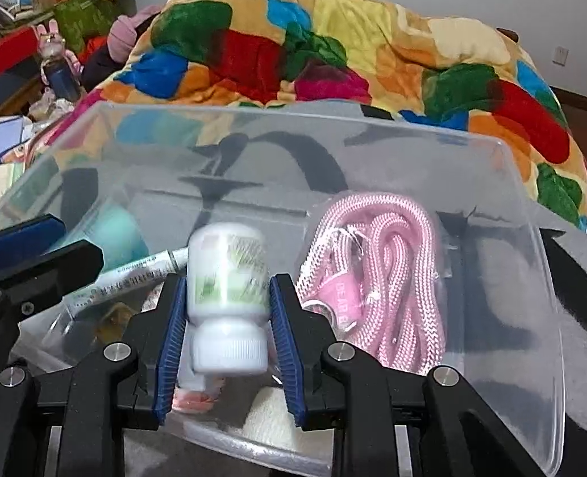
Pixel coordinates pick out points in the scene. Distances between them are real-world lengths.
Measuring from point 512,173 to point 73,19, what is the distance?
1649 millimetres

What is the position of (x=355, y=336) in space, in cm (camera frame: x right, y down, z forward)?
(2.8, 4.2, 14.6)

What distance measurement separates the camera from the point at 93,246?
11.6 centimetres

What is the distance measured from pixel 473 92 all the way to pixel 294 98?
32.2cm

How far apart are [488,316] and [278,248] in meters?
0.134

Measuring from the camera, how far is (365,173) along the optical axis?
0.196m

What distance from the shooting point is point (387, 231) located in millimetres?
188

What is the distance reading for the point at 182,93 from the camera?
540mm

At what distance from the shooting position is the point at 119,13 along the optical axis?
4.236 ft

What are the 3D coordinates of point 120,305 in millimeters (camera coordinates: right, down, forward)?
(-92, 39, 172)

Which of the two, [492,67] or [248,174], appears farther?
[492,67]

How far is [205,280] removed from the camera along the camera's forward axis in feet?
0.349

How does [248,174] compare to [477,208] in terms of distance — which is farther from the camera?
[248,174]

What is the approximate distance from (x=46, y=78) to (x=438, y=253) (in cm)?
113.1

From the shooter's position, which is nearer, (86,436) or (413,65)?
(86,436)

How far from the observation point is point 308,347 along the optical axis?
0.088m

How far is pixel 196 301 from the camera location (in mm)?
104

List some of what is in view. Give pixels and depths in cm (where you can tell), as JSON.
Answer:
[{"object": "clear bin", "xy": [533, 232]}, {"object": "pink rope", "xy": [379, 277]}, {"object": "marker", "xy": [141, 269], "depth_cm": 17.5}]
